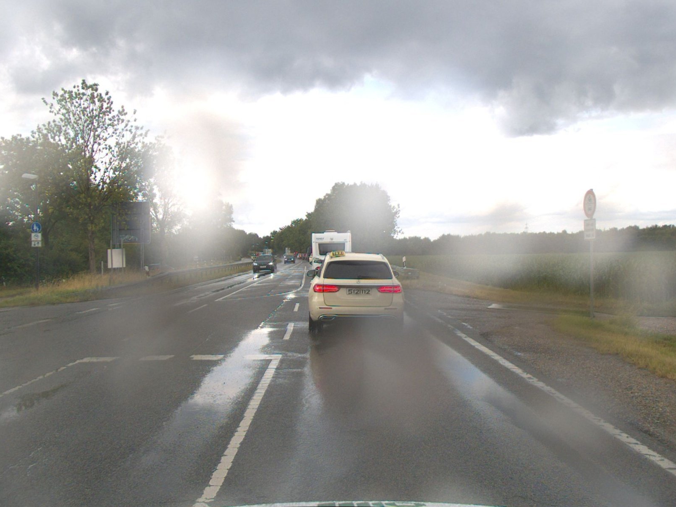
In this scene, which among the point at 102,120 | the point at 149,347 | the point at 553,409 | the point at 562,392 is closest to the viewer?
the point at 553,409

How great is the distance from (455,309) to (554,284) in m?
15.1

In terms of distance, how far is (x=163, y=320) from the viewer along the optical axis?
16306 mm

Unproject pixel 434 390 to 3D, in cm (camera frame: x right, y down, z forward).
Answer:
(106, 143, 749)

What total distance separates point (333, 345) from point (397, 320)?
1230mm

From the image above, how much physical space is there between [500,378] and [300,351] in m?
3.44

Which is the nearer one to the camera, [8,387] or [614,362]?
[8,387]

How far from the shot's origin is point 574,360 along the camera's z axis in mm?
10280

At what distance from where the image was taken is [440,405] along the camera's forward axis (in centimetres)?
696

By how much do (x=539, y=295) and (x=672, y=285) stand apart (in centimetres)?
593

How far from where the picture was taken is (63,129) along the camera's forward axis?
42431 millimetres

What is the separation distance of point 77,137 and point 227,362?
37102mm

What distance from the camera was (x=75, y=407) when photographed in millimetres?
6855

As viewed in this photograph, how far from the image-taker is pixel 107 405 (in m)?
6.90

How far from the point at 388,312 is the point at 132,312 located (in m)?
9.70

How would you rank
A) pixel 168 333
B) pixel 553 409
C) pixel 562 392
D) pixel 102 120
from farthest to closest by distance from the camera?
1. pixel 102 120
2. pixel 168 333
3. pixel 562 392
4. pixel 553 409

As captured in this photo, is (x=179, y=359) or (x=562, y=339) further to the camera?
(x=562, y=339)

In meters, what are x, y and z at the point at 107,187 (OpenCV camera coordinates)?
(-15.50, -4.22, 45.86)

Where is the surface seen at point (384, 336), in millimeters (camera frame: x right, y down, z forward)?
(845, 1438, 12329)

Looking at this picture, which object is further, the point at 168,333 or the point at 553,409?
the point at 168,333

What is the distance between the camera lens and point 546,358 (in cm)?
1023

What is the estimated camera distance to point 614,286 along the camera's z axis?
87.2 ft

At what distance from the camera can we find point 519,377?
8396mm
